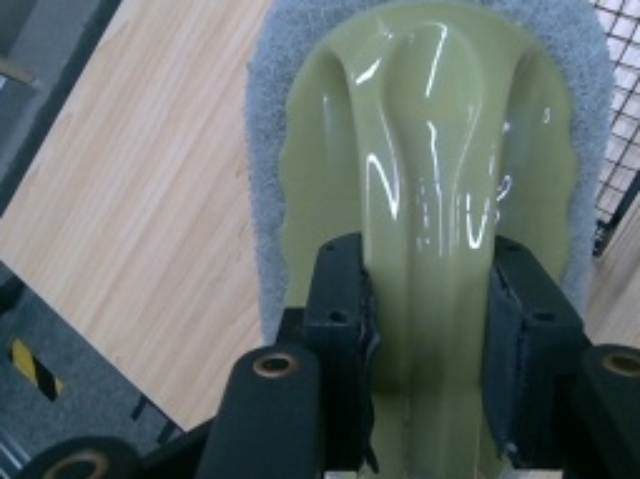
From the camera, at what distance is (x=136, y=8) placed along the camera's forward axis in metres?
0.443

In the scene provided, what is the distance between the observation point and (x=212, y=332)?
367 mm

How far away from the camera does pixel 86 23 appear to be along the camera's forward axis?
137.2 centimetres

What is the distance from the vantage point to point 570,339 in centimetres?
7.4

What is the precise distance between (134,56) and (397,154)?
402mm

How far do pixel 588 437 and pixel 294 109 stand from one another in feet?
0.247

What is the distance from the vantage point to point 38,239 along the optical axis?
1.474ft

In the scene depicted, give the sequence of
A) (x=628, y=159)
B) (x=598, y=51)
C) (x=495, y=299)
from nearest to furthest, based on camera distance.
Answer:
(x=495, y=299)
(x=598, y=51)
(x=628, y=159)

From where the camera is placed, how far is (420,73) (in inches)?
3.49

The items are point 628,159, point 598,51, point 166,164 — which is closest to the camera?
point 598,51

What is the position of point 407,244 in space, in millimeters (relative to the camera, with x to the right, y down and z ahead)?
(15, 1, 90)

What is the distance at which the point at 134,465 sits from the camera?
60 mm

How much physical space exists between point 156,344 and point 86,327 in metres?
0.067

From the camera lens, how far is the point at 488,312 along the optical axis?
9.1 cm

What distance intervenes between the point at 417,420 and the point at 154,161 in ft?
1.168

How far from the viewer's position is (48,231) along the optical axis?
1.464 ft

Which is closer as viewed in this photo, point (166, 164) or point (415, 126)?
point (415, 126)

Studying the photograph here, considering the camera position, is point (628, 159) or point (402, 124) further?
point (628, 159)

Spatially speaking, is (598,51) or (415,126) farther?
(598,51)

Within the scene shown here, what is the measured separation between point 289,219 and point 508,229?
4.6 centimetres

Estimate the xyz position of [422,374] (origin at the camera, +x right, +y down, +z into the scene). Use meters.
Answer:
(0.018, 0.024, 0.093)

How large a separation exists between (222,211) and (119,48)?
6.81 inches

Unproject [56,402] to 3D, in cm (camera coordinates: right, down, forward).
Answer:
(-57.3, 35.8, 123.2)
